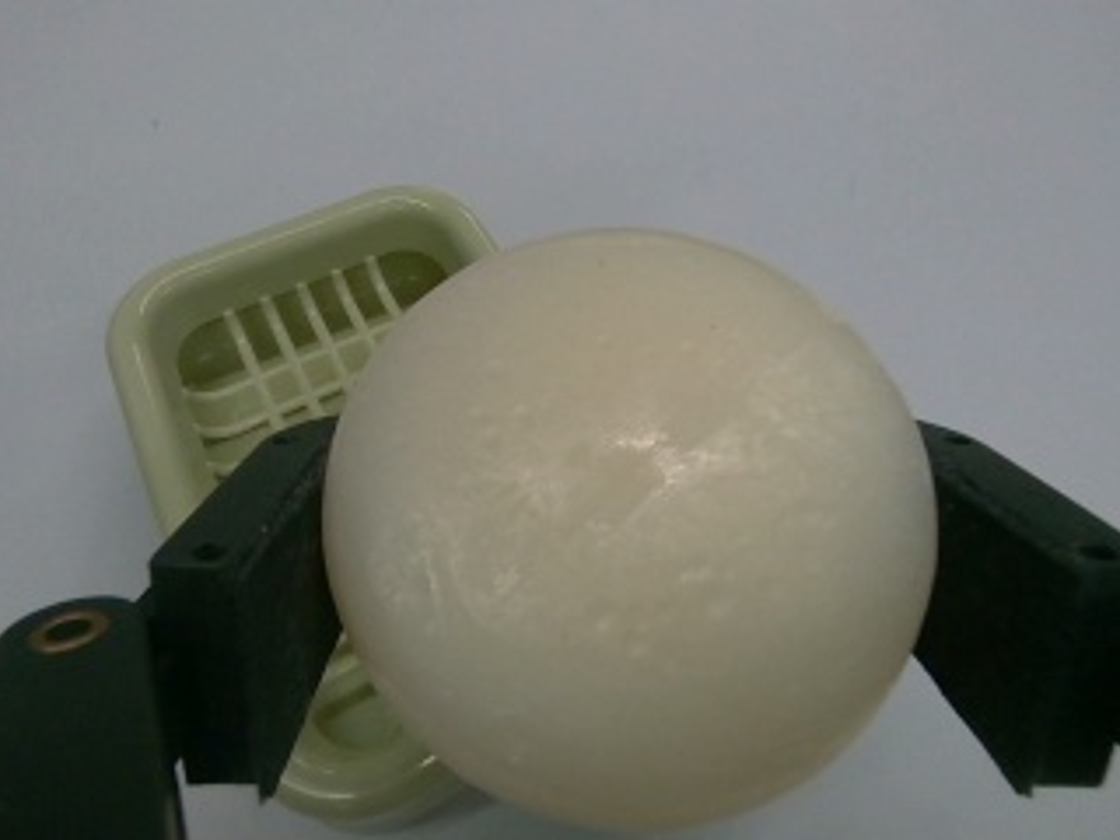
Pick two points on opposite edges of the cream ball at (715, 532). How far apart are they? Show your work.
Physical size ≈ 6.0 cm
Edges: (327, 532), (932, 532)
Size in the image = 932 - 327 = 605 px
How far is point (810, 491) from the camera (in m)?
0.069
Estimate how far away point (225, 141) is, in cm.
22.9
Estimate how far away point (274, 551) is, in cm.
7.2
